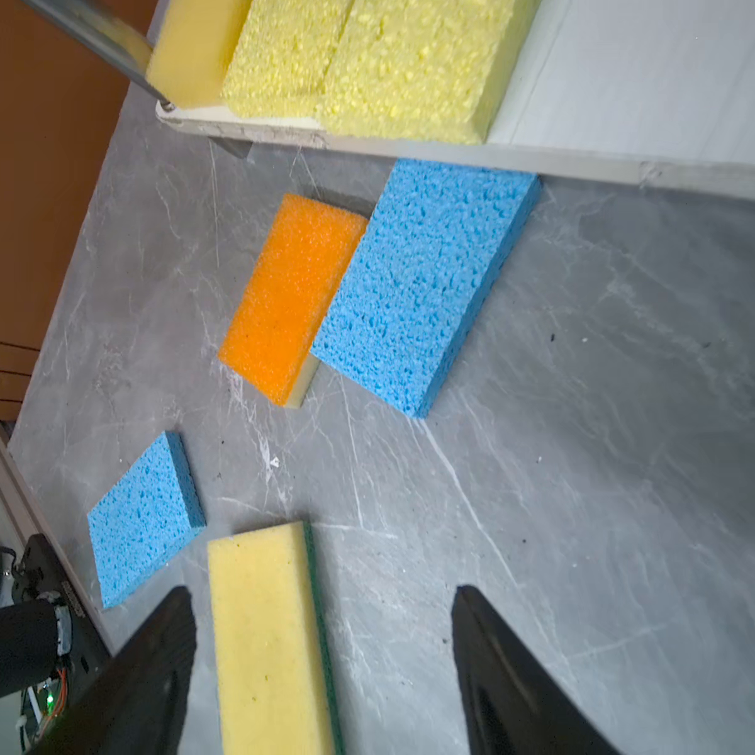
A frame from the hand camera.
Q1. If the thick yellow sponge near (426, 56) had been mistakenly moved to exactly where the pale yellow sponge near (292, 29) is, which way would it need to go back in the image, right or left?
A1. Right.

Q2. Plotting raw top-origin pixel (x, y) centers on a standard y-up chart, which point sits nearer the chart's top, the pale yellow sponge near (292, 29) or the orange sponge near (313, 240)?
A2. The orange sponge.

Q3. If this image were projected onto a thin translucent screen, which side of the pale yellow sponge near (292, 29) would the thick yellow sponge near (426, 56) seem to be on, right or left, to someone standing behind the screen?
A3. Left.

